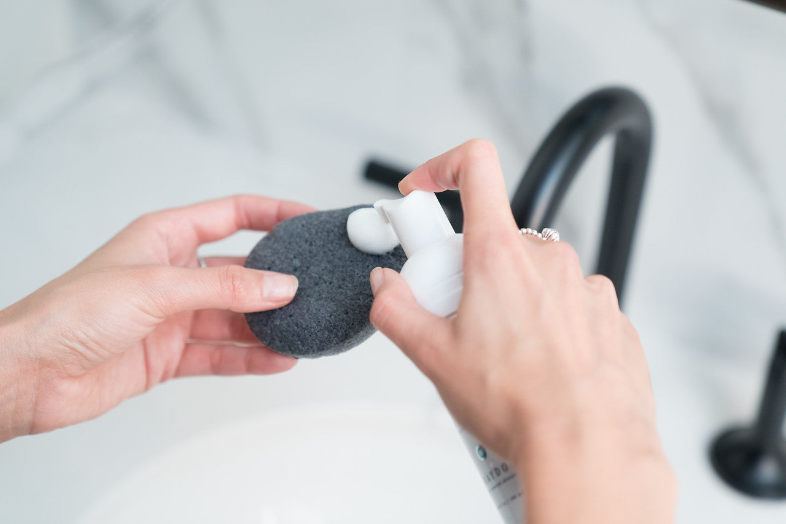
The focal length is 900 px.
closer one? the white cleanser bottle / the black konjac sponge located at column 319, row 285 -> the white cleanser bottle
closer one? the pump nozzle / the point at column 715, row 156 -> the pump nozzle
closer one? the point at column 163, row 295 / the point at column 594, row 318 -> the point at column 594, row 318
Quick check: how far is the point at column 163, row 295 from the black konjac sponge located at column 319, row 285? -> around 81 mm
